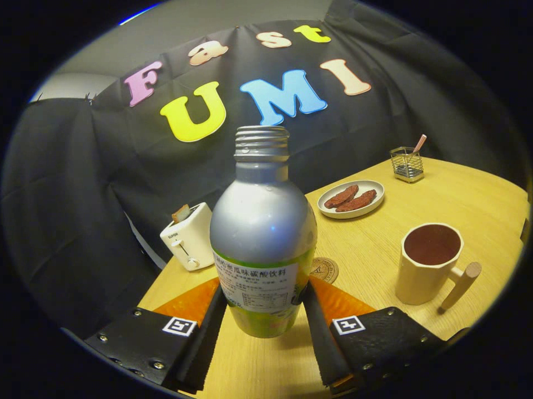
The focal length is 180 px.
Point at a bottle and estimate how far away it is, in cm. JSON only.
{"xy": [264, 223], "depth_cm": 8.2}
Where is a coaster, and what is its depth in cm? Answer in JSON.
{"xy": [325, 270], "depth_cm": 30.2}
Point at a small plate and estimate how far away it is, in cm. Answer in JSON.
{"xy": [367, 184], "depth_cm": 50.1}
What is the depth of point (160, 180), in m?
0.73
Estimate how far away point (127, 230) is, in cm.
70.5
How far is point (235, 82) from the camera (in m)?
0.63
